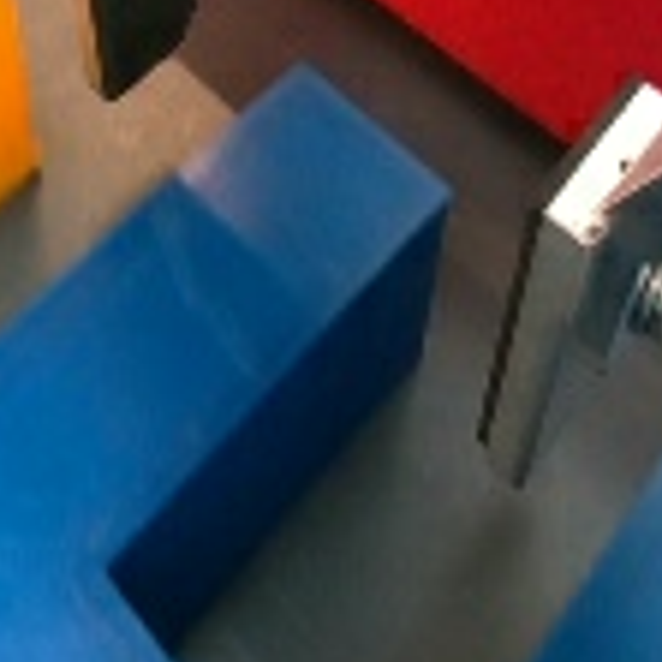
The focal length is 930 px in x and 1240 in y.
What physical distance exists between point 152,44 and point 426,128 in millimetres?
58

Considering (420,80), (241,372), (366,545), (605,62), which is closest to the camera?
(241,372)

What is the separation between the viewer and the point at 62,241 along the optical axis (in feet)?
0.55

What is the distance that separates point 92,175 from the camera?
17.6 centimetres

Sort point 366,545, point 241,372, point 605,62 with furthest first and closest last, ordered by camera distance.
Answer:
point 605,62
point 366,545
point 241,372

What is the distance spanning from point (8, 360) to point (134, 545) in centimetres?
2.6

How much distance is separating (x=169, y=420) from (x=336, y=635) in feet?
0.13

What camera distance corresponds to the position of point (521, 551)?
144 millimetres

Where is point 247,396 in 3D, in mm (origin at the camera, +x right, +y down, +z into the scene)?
(-11, 6, 118)

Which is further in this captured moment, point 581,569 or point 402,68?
point 402,68

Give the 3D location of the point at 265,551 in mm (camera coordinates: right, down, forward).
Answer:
(-10, 25, 141)

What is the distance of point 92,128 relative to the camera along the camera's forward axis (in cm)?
18.1

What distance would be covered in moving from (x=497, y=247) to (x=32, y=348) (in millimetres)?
89

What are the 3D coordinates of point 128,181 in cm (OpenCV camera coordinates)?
(-3.8, -2.1, 17.5)

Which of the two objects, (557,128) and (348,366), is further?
(557,128)

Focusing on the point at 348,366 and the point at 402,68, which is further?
the point at 402,68

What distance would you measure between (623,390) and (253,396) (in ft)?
0.24

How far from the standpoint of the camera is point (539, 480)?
150mm

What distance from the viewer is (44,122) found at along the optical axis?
182 millimetres

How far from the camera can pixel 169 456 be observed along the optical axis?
113 mm

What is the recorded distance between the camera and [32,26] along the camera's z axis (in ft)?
0.64

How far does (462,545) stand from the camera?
14.4 centimetres

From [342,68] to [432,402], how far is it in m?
0.06
